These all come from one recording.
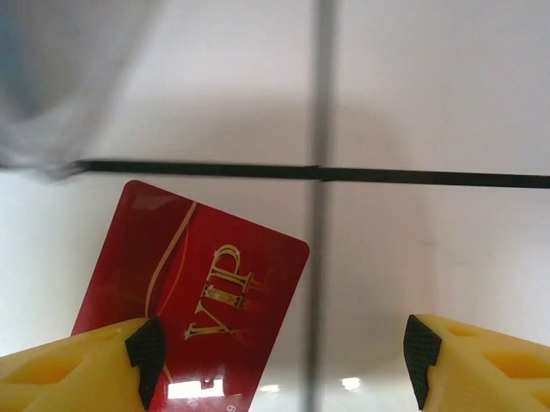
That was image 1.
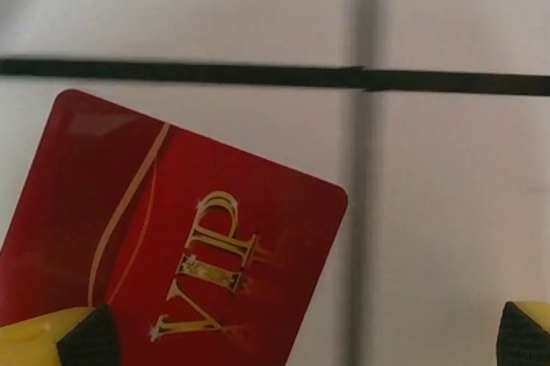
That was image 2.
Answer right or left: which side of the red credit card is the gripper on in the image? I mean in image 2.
right
